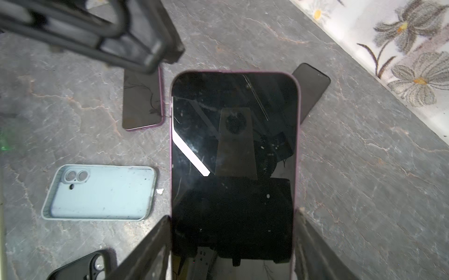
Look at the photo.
1. Whats the length of the pale grey phone case at <91, 191>
[mm] Leave out the unit.
157
2. Compare the depth of the pale grey phone case at <91, 191> and the purple silicone case at <161, 88>; which is closer to the camera?
pale grey phone case
